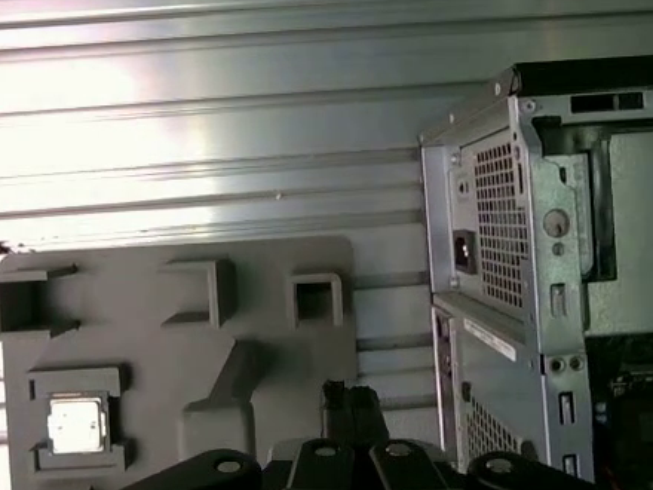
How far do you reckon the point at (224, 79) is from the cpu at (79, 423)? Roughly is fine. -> It's about 0.23 m.
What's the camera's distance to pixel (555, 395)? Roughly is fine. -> Approximately 0.21 m.
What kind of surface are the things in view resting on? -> They are on a shiny, silver metal surface with long grooves.
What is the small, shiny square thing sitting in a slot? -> A CPU chip
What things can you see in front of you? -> A computer case, a grey holder and a CPU
